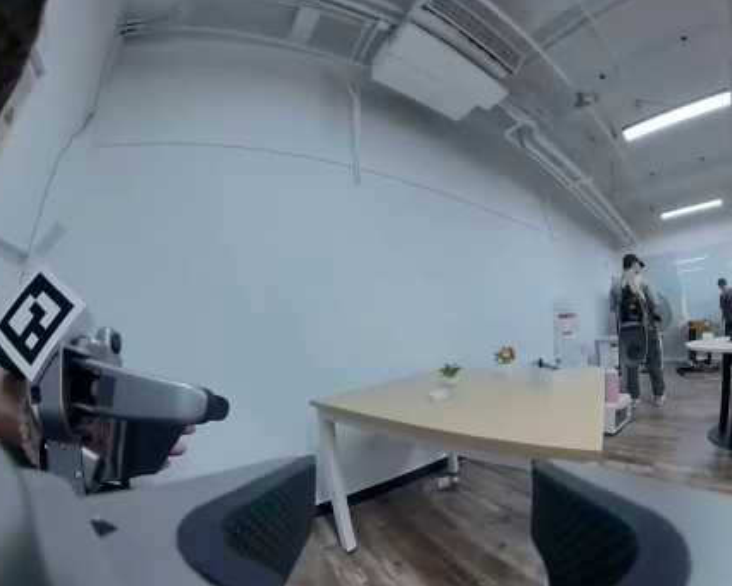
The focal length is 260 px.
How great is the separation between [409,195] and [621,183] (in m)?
5.099

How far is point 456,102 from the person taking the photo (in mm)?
1961

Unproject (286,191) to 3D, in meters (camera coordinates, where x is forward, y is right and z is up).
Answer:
(1.586, -0.498, 0.623)

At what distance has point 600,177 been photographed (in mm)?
3615

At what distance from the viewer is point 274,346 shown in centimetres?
136.8

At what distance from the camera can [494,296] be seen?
216.5 cm

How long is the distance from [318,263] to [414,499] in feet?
5.216

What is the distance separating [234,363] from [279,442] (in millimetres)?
479

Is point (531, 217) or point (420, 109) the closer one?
point (420, 109)

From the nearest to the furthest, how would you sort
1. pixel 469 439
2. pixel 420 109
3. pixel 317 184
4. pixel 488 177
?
pixel 469 439
pixel 317 184
pixel 420 109
pixel 488 177

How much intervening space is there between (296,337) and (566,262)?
11.993 ft

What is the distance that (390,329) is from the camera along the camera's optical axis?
1.670 m

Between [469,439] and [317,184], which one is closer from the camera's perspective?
[469,439]

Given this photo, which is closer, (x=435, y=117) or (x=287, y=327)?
(x=287, y=327)

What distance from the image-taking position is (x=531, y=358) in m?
2.257

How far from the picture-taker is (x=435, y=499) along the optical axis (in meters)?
1.259

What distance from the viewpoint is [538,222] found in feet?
9.400

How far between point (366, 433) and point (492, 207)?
242.0 cm

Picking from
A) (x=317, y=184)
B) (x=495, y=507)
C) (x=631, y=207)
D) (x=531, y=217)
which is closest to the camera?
(x=495, y=507)

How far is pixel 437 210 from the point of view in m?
2.082

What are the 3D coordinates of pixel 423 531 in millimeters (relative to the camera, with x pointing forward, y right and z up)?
(984, 248, -1239)

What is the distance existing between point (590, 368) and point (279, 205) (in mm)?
1931

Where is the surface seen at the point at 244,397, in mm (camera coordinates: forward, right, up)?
(1247, -644, -518)
